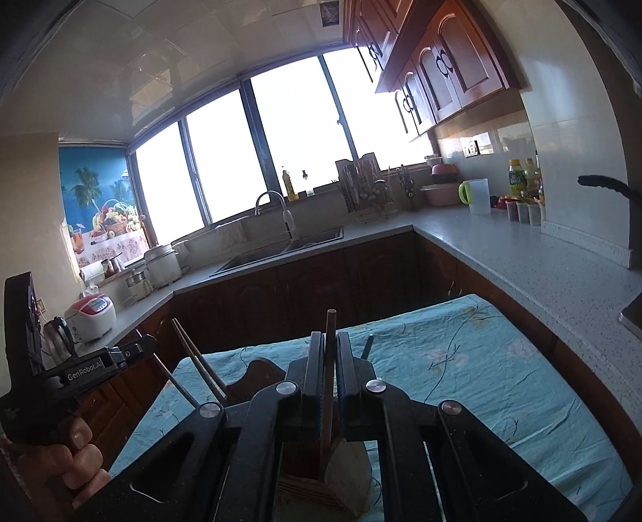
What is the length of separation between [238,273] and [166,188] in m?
1.386

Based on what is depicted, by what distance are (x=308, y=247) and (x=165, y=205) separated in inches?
62.53

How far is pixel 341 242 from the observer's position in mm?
1167

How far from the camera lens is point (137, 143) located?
1.626 m

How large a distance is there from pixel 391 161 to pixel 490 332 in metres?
1.622

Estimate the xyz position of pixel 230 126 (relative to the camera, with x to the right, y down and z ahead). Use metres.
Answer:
(-0.781, -1.224, 1.650)

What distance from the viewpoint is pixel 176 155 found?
171.6cm

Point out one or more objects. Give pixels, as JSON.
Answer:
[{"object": "wooden chopstick", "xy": [329, 386]}]

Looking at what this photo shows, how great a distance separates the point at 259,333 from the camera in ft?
4.471

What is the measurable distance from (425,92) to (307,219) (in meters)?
1.098

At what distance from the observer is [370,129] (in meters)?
1.612

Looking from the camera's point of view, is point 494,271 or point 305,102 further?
point 305,102

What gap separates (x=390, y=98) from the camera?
143.1 cm

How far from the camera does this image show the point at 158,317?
44.97 inches

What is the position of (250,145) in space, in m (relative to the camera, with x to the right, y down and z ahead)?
(-0.600, -1.028, 1.704)

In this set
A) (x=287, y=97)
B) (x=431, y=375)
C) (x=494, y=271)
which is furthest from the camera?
(x=287, y=97)

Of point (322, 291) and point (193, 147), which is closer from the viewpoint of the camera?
point (322, 291)

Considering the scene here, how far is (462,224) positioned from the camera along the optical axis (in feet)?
2.892
